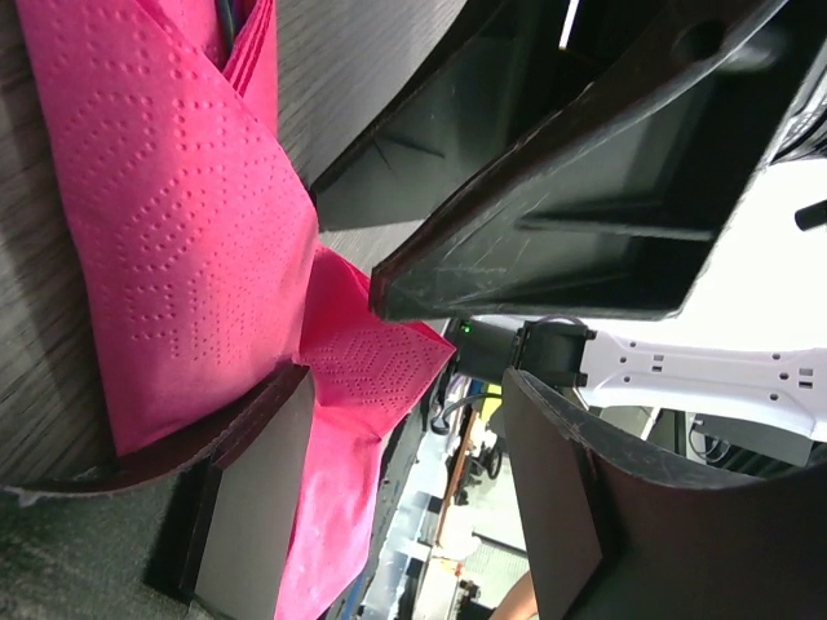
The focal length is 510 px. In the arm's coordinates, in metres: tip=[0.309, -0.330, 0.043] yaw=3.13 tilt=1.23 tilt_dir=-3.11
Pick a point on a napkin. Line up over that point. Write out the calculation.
Napkin: at (216, 287)
Where the gripper would land: (390, 371)
Gap right in the picture ≈ -0.035 m
Gap up in the picture ≈ 0.062 m
Picture right, in the arm's axes = (cos(yaw), sin(yaw)) = (cos(3.13), sin(3.13)) = (-1.000, 0.012)
Picture up, in the arm's axes = (-sin(yaw), cos(yaw)) = (-0.012, -1.000)
Move = gap right × picture right + gap up × picture up = -0.035 × (-1.000, 0.012) + 0.062 × (-0.012, -1.000) = (0.034, -0.062) m
New position = tip + move = (0.309, -0.330) + (0.034, -0.062) = (0.343, -0.392) m
Distance to move = √(0.034² + (-0.062)²) = 0.071 m
Already lined up (within 0.02 m)? 0.071 ≥ 0.02, so no
